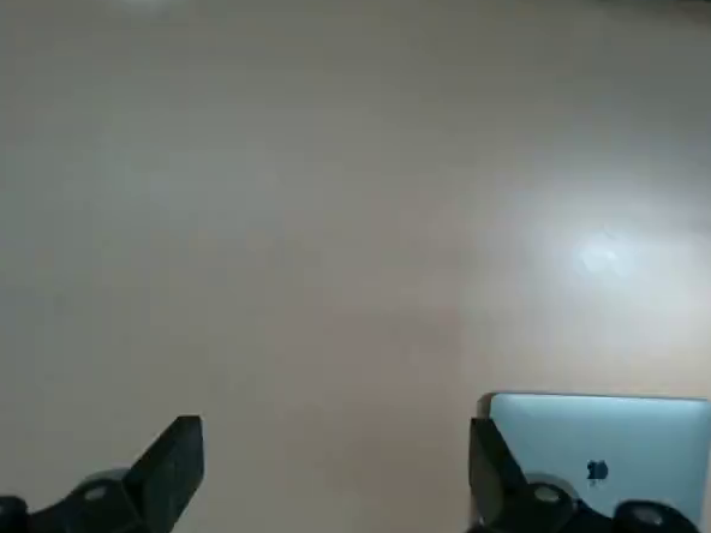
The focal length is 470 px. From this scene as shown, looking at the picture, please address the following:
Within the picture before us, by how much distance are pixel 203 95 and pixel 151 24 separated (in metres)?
0.102

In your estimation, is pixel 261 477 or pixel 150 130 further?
pixel 261 477

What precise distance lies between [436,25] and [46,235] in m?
0.547

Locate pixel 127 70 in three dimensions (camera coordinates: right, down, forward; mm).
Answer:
(-275, -237, 568)

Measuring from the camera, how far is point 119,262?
58.8cm

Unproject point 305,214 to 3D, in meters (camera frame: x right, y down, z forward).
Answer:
(-0.062, -0.065, 0.585)

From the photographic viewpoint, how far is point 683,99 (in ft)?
1.880

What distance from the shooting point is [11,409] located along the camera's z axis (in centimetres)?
60.3

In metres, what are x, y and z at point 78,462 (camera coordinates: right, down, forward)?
(-0.365, 0.259, 0.611)

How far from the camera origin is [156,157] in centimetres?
57.8

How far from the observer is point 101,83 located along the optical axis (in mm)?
569

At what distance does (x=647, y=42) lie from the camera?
567mm

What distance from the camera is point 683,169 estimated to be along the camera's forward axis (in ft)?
1.907

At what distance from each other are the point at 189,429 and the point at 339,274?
1.512 ft

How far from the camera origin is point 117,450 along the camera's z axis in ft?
2.000

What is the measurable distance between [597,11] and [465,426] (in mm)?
548

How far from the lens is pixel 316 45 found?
0.567 metres

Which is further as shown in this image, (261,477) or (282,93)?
(261,477)

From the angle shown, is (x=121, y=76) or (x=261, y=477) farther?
(x=261, y=477)

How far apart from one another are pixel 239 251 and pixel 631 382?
1.777ft

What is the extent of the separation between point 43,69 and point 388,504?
70.1 centimetres
